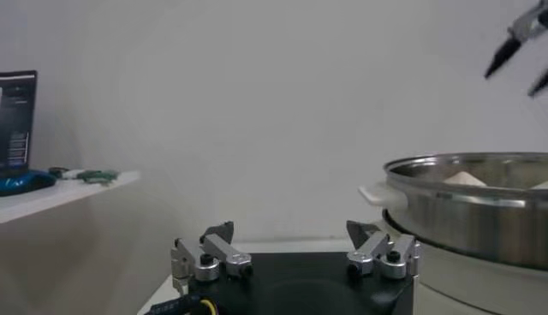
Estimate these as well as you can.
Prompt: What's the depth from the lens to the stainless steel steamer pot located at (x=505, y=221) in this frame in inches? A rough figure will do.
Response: approx. 10 inches

